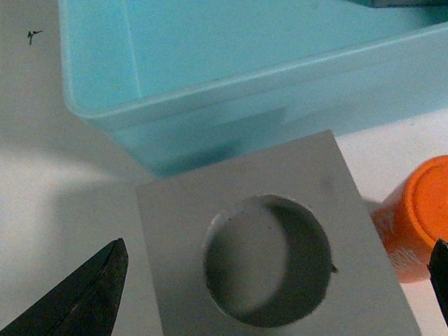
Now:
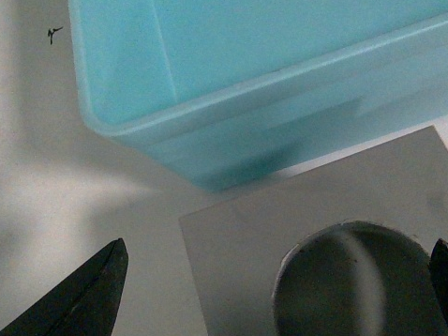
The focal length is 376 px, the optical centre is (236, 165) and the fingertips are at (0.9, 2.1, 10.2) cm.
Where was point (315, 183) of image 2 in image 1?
[241, 165]
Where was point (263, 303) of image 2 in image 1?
[196, 252]
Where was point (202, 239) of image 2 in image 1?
[153, 204]
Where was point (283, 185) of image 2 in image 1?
[217, 166]
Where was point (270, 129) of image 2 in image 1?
[215, 126]
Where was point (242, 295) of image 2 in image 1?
[180, 246]
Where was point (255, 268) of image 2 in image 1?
[192, 226]
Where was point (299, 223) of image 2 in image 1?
[227, 194]
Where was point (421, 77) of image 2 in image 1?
[335, 94]
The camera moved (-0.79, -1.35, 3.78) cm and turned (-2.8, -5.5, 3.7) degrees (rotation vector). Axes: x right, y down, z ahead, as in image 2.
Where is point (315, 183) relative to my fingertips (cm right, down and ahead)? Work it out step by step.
Same point in image 1: (241, 165)
Lens distortion: small
With the camera's turn undone = (241, 165) rotated by (2.8, 5.5, -3.7) degrees = (277, 145)
Shift in x = 277 - 315 = -38 px
Pixels from centre = 277 - 236 = 41 px
Depth = (focal length * move right - pixels from centre * move ahead) / shift = (376 * (-0.79) - 41 * 3.78) / (-38) = (-297.04 - 154.98) / (-38) = -452.02 / (-38) = 11.9 cm
Right of the camera = (x - centre x) * depth / focal length = (315 - 236) * 11.9 / 376 = 2.5 cm
Down from the camera = (y - centre y) * depth / focal length = (183 - 165) * 11.9 / 376 = 0.6 cm
From the fingertips = (right, down, depth) - fingertips = (2.5, 0.6, 11.9) - (0.9, 2.1, 10.2) = (1.6, -1.5, 1.7) cm
Is that point where the fingertips would close? no
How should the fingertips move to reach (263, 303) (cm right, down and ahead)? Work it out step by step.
Same point in image 1: (196, 252)
Lens distortion: small
With the camera's turn undone = (196, 252) rotated by (2.8, 5.5, -3.7) degrees = (237, 234)
Shift in y = 234 - 303 = -69 px
Pixels from centre = 234 - 165 = 69 px
Depth = (focal length * move down - pixels from centre * move ahead) / shift = (376 * (-1.35) - 69 * 3.78) / (-69) = (-507.6 - 260.82) / (-69) = -768.42 / (-69) = 11.1 cm
Right of the camera = (x - centre x) * depth / focal length = (263 - 236) * 11.1 / 376 = 0.8 cm
Down from the camera = (y - centre y) * depth / focal length = (303 - 165) * 11.1 / 376 = 4.1 cm
From the fingertips = (right, down, depth) - fingertips = (0.8, 4.1, 11.1) - (0.9, 2.1, 10.2) = (-0.1, 2.0, 0.9) cm
Is that point where the fingertips would close? no
